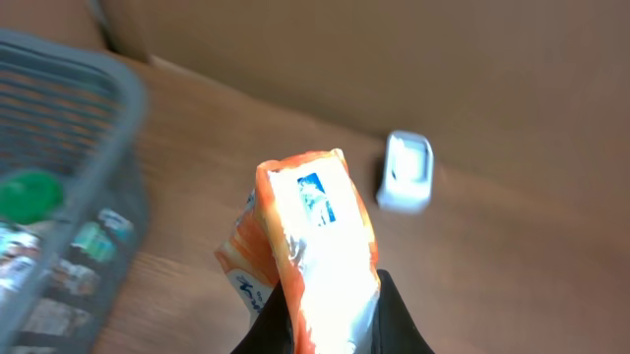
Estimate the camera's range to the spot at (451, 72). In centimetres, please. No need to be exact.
The spot at (451, 72) appears at a camera distance of 55 cm.

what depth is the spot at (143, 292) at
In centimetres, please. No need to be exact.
From the lens, the spot at (143, 292) is about 47 cm away.

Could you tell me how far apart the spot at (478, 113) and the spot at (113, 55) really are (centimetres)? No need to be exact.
The real-world distance between the spot at (478, 113) and the spot at (113, 55) is approximately 77 cm.

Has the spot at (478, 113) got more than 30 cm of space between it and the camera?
yes

